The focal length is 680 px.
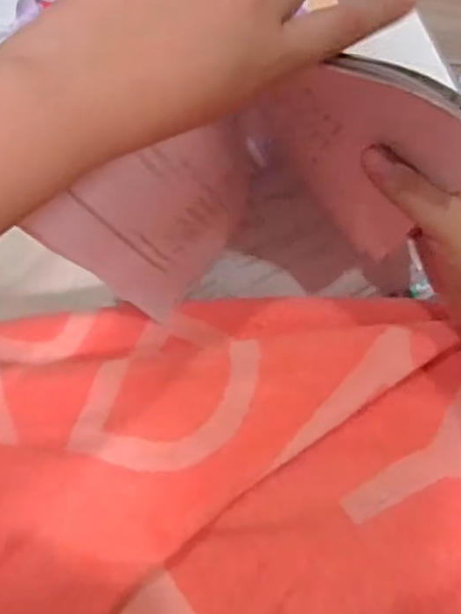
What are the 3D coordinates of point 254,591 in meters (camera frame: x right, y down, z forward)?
(0.016, 0.166, 0.421)

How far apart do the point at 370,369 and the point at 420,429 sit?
4.4cm

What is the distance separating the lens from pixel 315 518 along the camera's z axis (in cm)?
40.8

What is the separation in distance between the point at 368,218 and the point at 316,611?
0.224 m

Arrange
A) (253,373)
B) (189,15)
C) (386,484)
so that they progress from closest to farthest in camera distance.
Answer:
(189,15) → (386,484) → (253,373)

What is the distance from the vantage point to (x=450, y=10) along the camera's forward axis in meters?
0.523

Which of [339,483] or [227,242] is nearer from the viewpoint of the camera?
[339,483]

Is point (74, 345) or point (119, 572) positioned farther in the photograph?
point (74, 345)

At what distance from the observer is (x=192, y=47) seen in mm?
252

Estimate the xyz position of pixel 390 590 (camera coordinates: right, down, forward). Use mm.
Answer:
(87, 152, 379)

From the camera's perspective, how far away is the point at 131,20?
0.811ft

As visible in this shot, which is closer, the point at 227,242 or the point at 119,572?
the point at 119,572

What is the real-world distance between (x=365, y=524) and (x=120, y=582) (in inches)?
5.49

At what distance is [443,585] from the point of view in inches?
14.38

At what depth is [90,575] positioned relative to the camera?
1.309ft

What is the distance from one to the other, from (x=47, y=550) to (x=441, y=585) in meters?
0.210

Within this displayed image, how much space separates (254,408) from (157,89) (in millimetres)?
227

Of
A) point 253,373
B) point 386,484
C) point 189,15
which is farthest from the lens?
point 253,373

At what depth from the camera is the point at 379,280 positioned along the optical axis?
47.5cm

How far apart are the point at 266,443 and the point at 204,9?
258mm

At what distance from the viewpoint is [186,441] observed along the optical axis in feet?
1.384

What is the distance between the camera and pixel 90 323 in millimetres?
463

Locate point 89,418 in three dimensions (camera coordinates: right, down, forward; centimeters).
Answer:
(-8.2, 6.4, 42.2)
